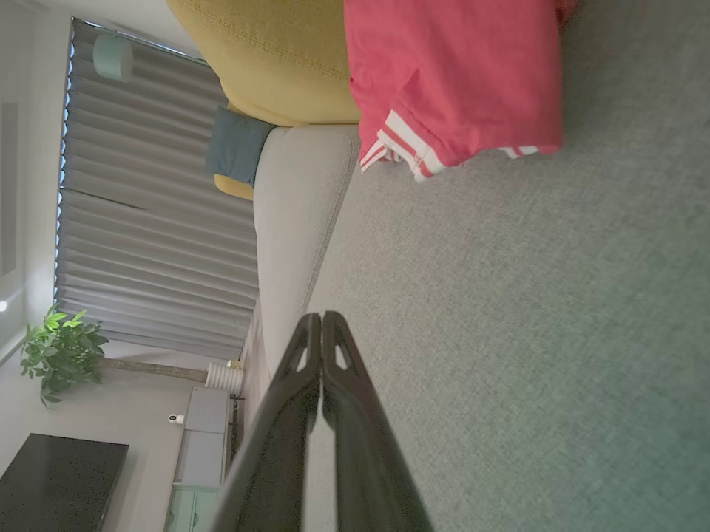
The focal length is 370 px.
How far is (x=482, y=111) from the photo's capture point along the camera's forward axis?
5.86 inches

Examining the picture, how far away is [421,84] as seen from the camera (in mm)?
187

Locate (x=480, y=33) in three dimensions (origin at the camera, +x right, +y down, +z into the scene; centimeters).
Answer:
(4.7, -8.9, 14.9)

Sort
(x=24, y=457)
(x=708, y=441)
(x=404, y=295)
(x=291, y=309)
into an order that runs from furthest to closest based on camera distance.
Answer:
(x=24, y=457)
(x=291, y=309)
(x=404, y=295)
(x=708, y=441)

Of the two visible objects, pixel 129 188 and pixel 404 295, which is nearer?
pixel 404 295

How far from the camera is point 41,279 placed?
3370 millimetres

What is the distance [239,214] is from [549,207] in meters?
3.807

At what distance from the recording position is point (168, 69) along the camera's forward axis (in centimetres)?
318.4

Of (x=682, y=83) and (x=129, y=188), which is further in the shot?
(x=129, y=188)

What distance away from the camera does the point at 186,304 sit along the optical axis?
3.862 m

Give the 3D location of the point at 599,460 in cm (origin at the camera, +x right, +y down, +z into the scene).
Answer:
(7.8, 6.2, 11.7)

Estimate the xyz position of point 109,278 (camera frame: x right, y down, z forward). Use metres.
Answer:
(-2.581, 0.126, 3.579)

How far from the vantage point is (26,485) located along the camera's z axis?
2.007 m

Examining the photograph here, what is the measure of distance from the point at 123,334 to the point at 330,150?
162.33 inches

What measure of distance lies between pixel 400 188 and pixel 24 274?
14.886ft

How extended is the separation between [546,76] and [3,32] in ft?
12.836

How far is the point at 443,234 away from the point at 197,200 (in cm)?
378.4

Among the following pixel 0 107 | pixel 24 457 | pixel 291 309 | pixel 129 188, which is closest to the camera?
pixel 291 309

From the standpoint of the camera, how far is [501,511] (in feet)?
0.459

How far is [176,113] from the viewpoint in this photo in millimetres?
3300

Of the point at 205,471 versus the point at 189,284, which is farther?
the point at 189,284

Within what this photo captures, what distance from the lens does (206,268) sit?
12.459 ft

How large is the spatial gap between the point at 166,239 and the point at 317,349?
4.025 m
